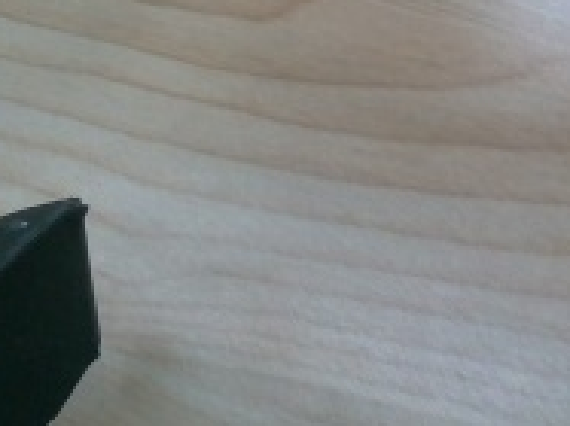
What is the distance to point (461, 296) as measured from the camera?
10.7cm

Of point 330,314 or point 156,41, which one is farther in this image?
point 156,41

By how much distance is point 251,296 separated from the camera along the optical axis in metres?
0.110

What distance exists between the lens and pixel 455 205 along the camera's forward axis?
4.55 inches

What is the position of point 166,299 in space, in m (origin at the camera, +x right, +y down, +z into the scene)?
(-0.019, 0.014, 0.111)

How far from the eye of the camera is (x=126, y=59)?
13.7cm

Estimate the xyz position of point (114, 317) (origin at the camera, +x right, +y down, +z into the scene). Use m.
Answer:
(-0.027, 0.017, 0.111)

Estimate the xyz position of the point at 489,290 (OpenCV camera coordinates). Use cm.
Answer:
(3.4, 1.3, 10.8)

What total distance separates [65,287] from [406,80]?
7.8cm

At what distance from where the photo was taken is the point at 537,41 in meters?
0.132

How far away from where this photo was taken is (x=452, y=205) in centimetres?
11.6

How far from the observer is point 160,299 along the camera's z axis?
0.111m

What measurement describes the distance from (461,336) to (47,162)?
8.0 cm

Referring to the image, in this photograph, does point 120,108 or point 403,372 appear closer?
point 403,372

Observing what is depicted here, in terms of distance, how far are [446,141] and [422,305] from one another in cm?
3.3

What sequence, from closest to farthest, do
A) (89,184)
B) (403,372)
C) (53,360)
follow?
(53,360)
(403,372)
(89,184)

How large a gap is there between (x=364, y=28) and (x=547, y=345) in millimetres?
73

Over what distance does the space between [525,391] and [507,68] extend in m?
0.065

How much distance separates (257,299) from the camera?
0.361ft

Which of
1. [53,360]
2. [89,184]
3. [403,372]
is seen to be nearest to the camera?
[53,360]

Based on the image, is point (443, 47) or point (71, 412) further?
point (443, 47)

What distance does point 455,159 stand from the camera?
120mm
